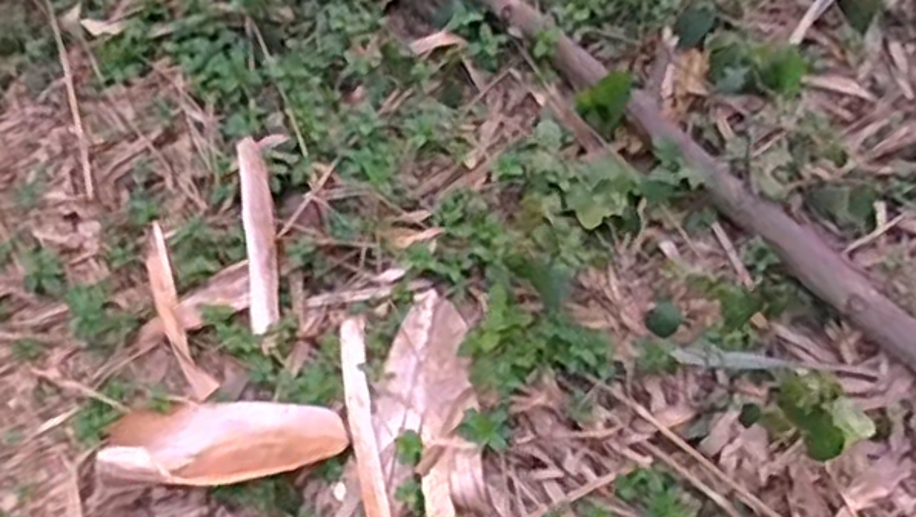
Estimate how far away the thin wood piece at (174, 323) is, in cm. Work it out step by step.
Endpoints: (152, 224), (213, 392)
Physical size ≈ 31.7 cm
Size in the image = √((213 - 152)² + (392 - 224)²) = 179 px
Focal length ≈ 910 px
Distance = focal length · physical size / size in the image = 910 · 31.7 / 179 = 161.2 cm
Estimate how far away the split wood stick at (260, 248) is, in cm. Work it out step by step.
Endpoints: (254, 140), (261, 334)
Physical size ≈ 35.8 cm
Size in the image = √((261 - 254)² + (334 - 140)²) = 194 px
Distance = focal length · physical size / size in the image = 910 · 35.8 / 194 = 167.9 cm
